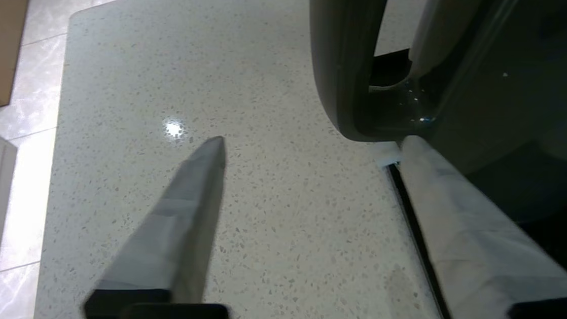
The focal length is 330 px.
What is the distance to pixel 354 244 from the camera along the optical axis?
24.0 centimetres

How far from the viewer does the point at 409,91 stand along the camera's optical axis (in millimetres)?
167

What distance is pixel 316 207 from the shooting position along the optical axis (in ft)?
0.837

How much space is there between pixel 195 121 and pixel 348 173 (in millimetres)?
148

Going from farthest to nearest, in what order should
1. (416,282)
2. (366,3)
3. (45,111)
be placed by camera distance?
1. (45,111)
2. (416,282)
3. (366,3)

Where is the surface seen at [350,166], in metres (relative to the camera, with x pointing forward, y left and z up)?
(0.264, -0.053, -0.006)

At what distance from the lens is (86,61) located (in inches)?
14.51

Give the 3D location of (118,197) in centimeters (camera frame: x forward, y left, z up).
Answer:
(28.6, 14.5, -3.3)

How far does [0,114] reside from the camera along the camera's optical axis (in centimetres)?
162.6

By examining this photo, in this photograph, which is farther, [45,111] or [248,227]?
[45,111]

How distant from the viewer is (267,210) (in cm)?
26.0

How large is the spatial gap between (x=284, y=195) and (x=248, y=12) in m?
0.211

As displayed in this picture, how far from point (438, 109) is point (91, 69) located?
359mm

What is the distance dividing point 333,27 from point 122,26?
13.70 inches

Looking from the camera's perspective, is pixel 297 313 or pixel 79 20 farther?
pixel 79 20

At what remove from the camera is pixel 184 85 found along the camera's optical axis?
1.069 ft

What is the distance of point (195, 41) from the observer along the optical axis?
34.9 cm

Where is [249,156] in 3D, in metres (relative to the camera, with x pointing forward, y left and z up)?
(0.282, 0.030, 0.002)

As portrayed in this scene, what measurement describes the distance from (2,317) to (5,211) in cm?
42.4

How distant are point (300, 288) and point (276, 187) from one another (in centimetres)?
7.9

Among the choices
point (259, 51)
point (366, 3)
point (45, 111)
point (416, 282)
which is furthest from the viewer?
point (45, 111)

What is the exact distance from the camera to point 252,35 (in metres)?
0.339
